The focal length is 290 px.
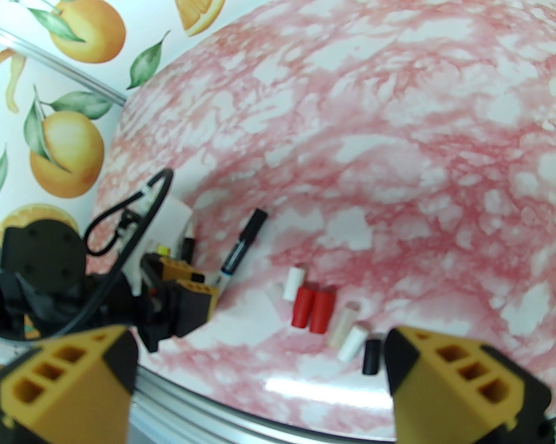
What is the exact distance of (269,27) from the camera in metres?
0.445

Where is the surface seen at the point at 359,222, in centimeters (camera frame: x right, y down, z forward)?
(8.9, 1.2, 25.4)

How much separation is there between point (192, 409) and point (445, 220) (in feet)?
1.192

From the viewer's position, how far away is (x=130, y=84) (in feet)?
2.647

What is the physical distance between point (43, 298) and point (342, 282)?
0.782 ft

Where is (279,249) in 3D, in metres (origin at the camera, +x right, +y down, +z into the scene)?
(0.018, 0.042, 0.299)

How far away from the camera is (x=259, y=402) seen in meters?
0.252

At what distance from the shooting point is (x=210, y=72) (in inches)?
20.14

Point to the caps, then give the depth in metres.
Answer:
[322, 312], 0.235 metres

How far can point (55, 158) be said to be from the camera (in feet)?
2.233

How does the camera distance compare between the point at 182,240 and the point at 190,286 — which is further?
the point at 182,240

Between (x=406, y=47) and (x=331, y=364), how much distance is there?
34.9 centimetres

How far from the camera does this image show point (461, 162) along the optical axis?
20.6 centimetres

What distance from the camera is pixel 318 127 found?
12.41 inches

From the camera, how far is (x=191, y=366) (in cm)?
32.0

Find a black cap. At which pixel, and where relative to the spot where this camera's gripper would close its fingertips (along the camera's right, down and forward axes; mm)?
[372, 356], offset (87, 69, 106)

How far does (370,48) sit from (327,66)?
2.51 inches

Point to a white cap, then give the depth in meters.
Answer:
(352,343), 0.210 meters

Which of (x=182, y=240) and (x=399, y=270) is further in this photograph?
(x=182, y=240)

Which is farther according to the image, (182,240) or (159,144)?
(159,144)
